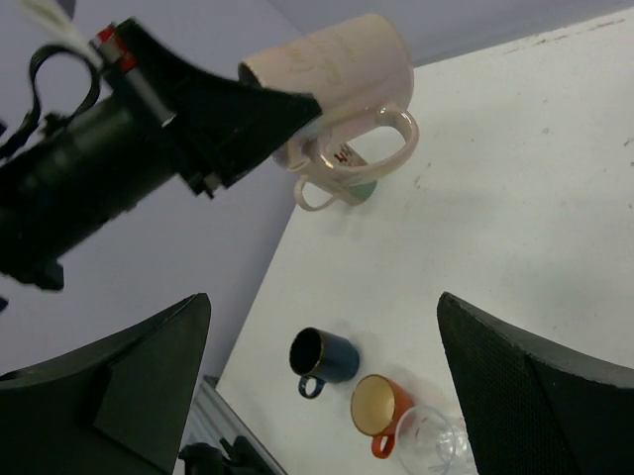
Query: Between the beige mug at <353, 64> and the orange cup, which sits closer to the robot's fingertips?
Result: the beige mug
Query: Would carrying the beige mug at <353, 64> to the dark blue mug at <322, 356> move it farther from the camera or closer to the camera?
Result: farther
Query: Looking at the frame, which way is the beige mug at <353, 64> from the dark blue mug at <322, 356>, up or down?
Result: up
